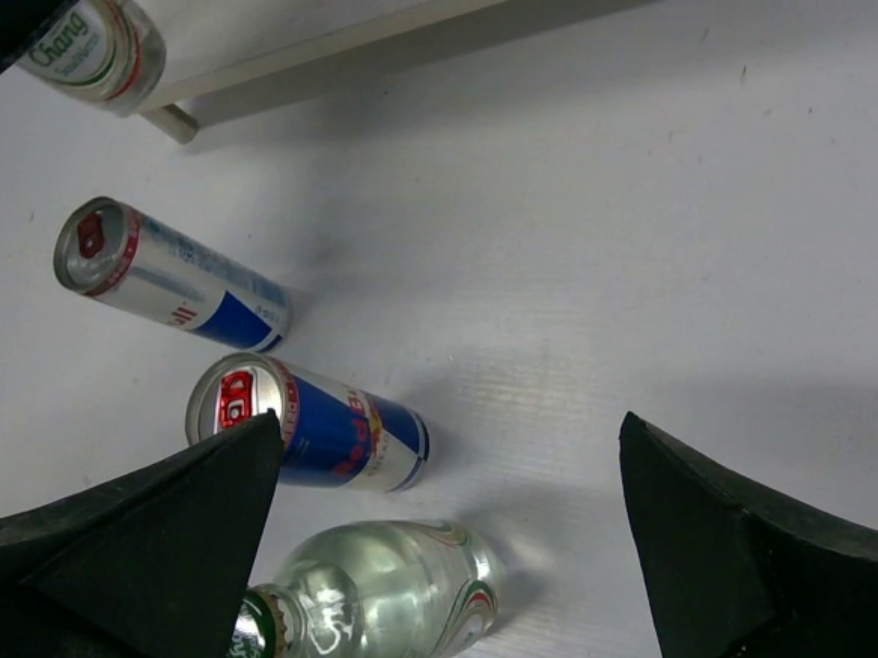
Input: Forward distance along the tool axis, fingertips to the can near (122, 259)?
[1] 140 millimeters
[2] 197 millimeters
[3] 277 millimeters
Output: [1]
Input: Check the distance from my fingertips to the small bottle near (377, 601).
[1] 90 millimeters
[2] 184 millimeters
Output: [1]
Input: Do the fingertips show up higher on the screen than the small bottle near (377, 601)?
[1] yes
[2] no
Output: [1]
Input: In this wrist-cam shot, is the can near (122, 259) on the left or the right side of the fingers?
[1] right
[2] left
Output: [2]
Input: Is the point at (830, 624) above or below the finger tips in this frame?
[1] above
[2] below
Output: [2]
